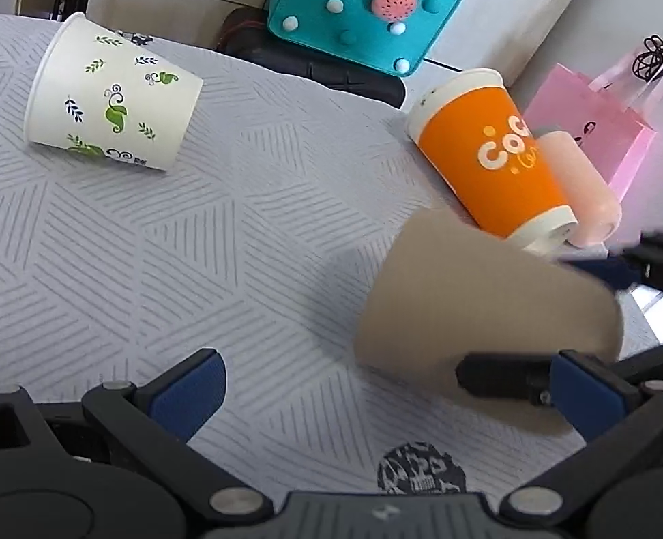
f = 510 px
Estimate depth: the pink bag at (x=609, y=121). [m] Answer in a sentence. The pink bag at (x=609, y=121) appears at a camera distance of 0.873 m.
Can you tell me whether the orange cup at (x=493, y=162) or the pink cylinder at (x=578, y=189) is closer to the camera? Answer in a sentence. Comparing how far the orange cup at (x=493, y=162) and the pink cylinder at (x=578, y=189) are from the camera, the nearer is the orange cup.
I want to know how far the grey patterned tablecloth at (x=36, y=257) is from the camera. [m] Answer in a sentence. The camera sees the grey patterned tablecloth at (x=36, y=257) at a depth of 0.196 m.
